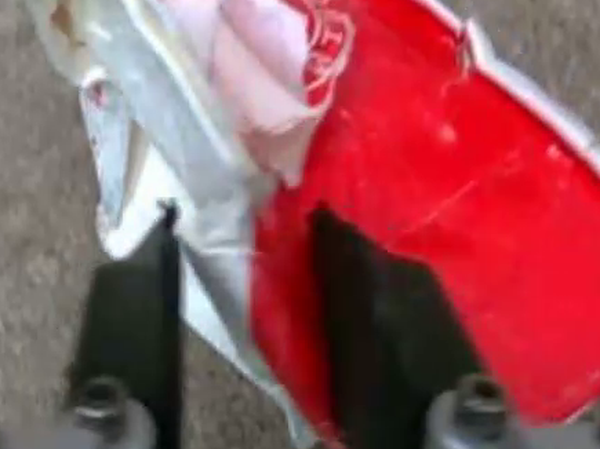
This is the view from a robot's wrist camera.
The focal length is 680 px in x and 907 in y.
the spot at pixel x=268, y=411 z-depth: 15.6 cm.
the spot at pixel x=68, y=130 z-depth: 18.2 cm.
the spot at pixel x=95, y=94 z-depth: 13.6 cm.
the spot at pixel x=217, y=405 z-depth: 15.6 cm.
